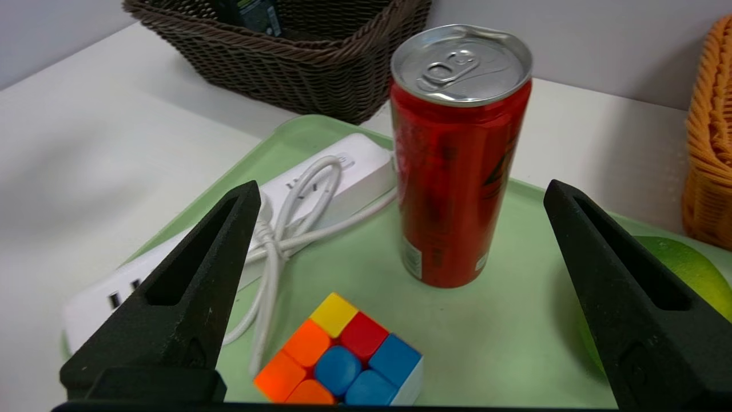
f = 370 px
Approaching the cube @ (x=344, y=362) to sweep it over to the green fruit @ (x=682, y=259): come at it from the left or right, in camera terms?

left

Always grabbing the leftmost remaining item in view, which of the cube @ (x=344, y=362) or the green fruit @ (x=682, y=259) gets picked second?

the green fruit

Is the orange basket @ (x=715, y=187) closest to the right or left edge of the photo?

right

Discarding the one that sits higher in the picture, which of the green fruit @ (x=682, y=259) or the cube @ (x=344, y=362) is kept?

the cube

